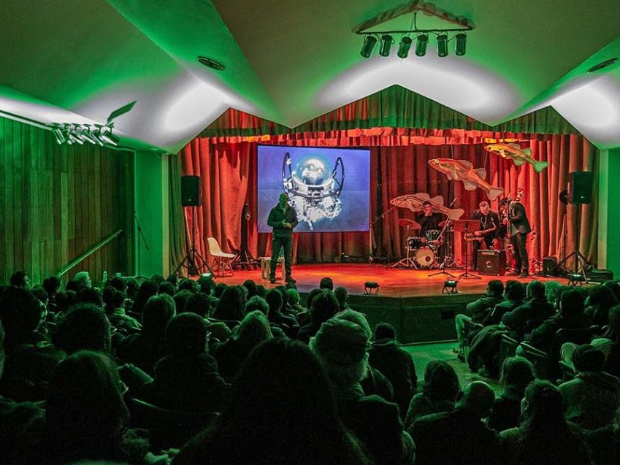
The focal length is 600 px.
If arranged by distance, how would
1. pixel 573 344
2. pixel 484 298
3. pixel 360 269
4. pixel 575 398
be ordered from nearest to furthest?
pixel 575 398 → pixel 573 344 → pixel 484 298 → pixel 360 269

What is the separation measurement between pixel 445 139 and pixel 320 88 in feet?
13.4

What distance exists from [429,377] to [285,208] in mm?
7883

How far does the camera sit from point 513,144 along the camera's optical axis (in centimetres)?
1173

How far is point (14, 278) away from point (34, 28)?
2.04 meters

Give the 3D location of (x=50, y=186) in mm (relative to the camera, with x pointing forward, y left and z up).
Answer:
(9359, 3744, 685)

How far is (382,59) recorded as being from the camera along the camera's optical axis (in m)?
8.03

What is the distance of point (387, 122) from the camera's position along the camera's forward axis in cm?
1000

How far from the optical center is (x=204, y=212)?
12446mm

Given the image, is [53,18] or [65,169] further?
[65,169]

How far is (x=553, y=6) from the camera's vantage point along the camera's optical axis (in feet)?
16.2

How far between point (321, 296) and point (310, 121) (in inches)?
262

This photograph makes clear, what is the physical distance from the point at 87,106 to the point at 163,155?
12.4 feet

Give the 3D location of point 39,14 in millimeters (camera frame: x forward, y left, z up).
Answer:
(5026, 2117, 1734)

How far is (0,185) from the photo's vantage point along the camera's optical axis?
8306 millimetres

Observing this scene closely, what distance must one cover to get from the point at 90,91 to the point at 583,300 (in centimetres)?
560

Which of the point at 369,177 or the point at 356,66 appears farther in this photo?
the point at 369,177

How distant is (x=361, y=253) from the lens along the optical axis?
14147mm

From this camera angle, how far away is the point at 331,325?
218cm

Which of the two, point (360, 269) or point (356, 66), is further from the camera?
point (360, 269)

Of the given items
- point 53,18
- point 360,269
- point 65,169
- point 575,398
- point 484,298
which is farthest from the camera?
point 360,269

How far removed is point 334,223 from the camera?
1276 centimetres

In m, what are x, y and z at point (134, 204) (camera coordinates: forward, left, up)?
(11.27, 3.10, 0.52)
